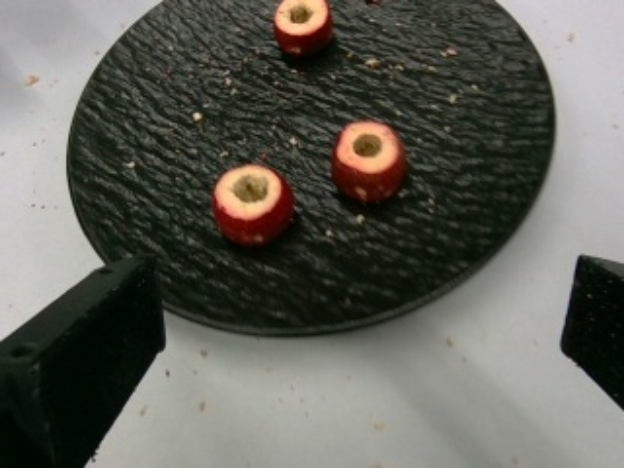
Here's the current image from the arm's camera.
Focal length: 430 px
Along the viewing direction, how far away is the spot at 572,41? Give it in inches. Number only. 8
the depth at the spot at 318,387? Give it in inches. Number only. 6
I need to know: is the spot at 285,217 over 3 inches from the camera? Yes.
